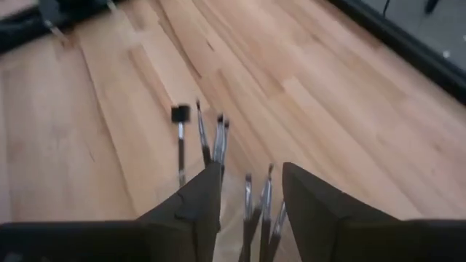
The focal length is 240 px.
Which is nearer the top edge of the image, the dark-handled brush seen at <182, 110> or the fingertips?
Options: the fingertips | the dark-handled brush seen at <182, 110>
the dark-handled brush seen at <182, 110>
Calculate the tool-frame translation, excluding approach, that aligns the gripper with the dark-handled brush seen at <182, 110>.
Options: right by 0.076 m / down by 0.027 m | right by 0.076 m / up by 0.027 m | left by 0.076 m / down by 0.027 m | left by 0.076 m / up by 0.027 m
left by 0.076 m / down by 0.027 m
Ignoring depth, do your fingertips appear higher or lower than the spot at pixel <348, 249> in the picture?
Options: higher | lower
higher
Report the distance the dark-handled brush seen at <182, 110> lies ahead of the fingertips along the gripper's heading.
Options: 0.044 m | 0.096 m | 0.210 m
0.210 m
